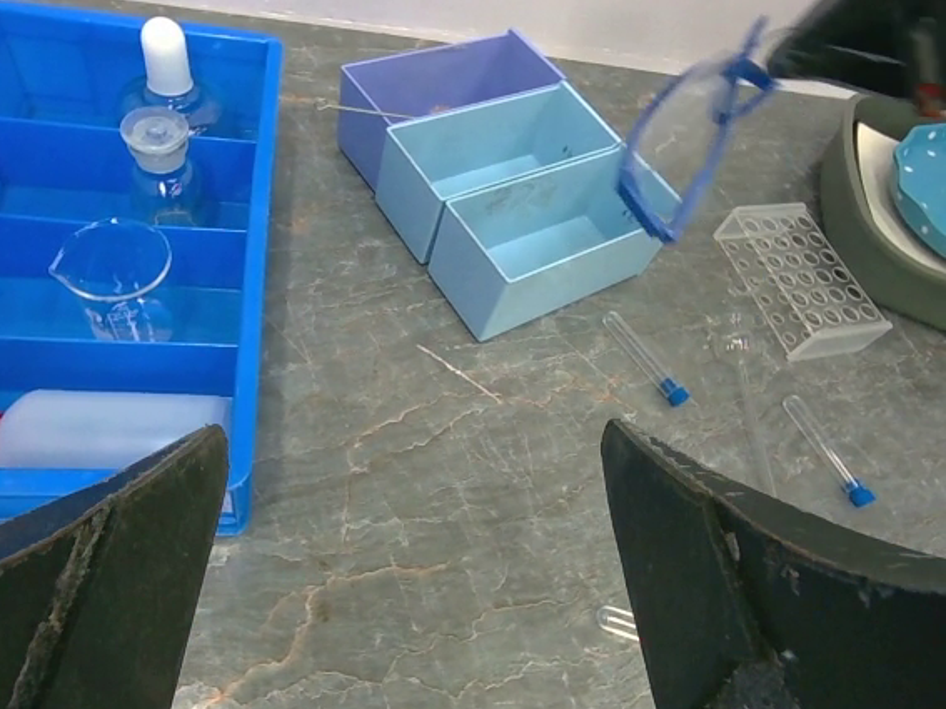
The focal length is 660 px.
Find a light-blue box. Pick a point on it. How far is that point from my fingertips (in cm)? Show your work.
Where the fingertips would meet: at (414, 441), depth ≈ 14.9 cm
Light-blue box: at (533, 244), depth ≈ 51.7 cm
Ahead = object depth - fingertip depth = 51.7 - 14.9 = 36.8 cm
Right of the fingertips ≈ 9.0 cm
Down from the fingertips ≈ -10.9 cm
Total distance = √(ahead² + right² + down²) = √(36.8² + 9.0² + (-10.9)²) = 39.4 cm
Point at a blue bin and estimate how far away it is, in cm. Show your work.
Position in the image: (439, 157)
Edge pixels: (382, 210), (575, 92)
Span in pixels = √((575 - 382)² + (210 - 92)²) = 226 px
Actual span ≈ 18.1 cm
Distance from the camera = focal length · actual span / span in pixels = 660 · 18.1 / 226 = 52.9 cm
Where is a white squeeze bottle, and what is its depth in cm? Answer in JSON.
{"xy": [54, 427], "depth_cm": 31.6}
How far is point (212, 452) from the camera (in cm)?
14.0
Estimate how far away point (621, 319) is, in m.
0.497
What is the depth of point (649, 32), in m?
0.683
